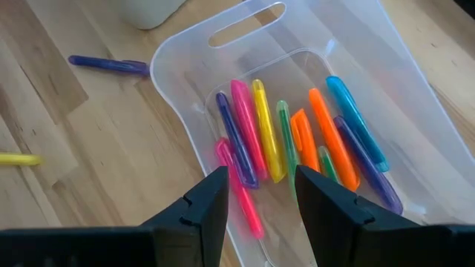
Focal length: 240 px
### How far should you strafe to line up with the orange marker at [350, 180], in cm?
right by 7.3

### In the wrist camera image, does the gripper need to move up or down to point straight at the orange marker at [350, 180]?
down

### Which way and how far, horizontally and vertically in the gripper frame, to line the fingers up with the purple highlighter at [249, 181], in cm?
left by 0.4 / down by 5.1

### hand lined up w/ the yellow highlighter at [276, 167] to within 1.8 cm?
nope

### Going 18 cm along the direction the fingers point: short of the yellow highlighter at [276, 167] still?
nope

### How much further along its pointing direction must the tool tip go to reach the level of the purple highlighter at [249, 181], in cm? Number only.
7.8

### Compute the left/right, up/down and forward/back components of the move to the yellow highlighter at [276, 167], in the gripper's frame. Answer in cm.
right by 1.8 / down by 4.1 / forward by 8.1

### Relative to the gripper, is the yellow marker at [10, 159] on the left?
yep

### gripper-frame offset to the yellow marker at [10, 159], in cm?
left by 23.4 / down by 4.8 / forward by 11.1

